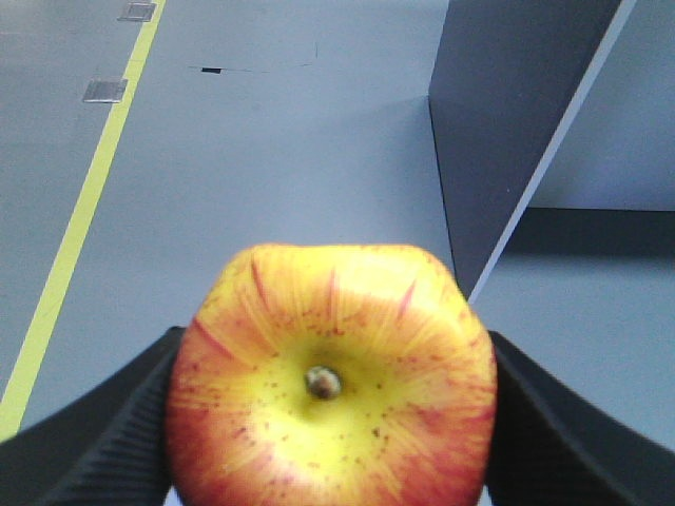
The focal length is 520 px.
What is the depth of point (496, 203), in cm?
104.7
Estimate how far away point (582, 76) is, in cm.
72.9
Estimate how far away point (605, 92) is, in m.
1.13
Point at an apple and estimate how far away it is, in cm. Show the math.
Pixel: (333, 376)
Edge pixels: (172, 375), (495, 375)
Size in the image = 495 − 172 = 323 px
Actual size ≈ 6.3 cm
Depth = focal length × actual size ÷ size in the image = 520 × 6.3 ÷ 323 = 10.1 cm
